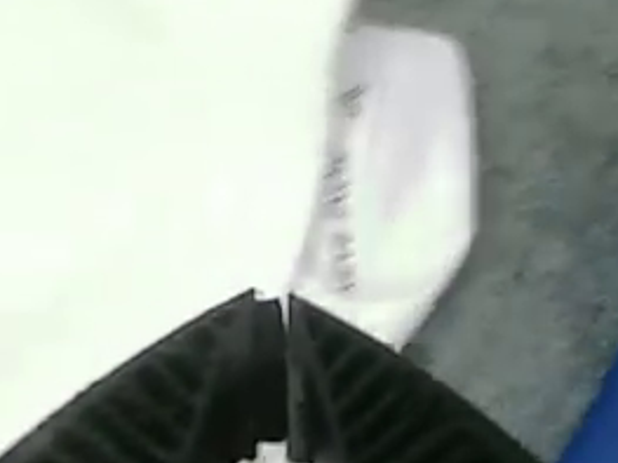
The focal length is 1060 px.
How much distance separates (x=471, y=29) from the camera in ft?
0.631

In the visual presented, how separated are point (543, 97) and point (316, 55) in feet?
0.143

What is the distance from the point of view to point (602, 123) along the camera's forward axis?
0.647ft

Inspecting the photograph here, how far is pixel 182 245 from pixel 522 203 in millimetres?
64

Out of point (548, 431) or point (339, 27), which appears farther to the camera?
point (548, 431)

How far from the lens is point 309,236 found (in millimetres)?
194

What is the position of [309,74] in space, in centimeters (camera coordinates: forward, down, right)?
(18.8, -2.8, 0.0)

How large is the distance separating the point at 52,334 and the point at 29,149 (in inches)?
1.33

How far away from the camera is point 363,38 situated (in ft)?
0.626

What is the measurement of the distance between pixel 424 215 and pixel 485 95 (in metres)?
0.025

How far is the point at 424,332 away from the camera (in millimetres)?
204

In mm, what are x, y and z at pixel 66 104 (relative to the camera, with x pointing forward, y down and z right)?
(190, -23, -43)

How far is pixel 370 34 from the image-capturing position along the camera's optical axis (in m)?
0.191

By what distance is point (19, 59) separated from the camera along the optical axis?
188mm

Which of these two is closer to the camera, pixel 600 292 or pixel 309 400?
pixel 309 400

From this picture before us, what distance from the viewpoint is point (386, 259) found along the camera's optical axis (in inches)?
7.78

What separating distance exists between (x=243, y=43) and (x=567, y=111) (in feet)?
0.201

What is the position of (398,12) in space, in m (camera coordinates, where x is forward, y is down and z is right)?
(0.191, -0.040, 0.016)

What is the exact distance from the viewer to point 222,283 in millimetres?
195

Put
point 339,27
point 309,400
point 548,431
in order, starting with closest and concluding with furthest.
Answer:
point 309,400, point 339,27, point 548,431

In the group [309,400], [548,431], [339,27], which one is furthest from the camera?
[548,431]

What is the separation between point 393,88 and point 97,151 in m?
0.055

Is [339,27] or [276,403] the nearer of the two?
[276,403]
